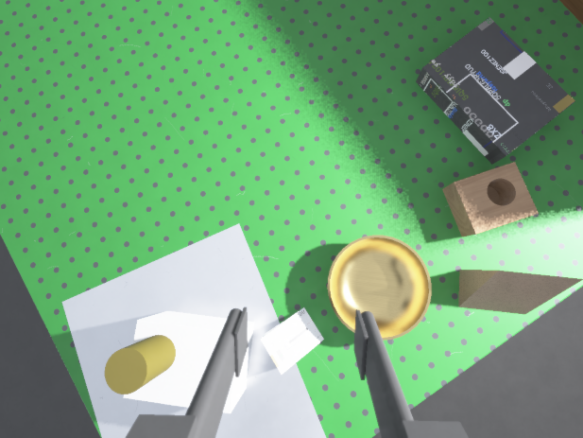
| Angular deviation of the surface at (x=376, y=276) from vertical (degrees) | 90 |
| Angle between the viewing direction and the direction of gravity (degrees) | 9 |
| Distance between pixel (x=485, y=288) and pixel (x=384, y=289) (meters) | 0.110 |
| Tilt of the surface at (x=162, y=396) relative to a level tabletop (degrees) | 0 |
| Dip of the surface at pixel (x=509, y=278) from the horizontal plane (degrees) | 64 |
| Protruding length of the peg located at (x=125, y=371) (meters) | 0.058 |
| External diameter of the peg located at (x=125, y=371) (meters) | 0.038 |
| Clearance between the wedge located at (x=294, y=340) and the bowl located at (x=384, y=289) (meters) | 0.040 |
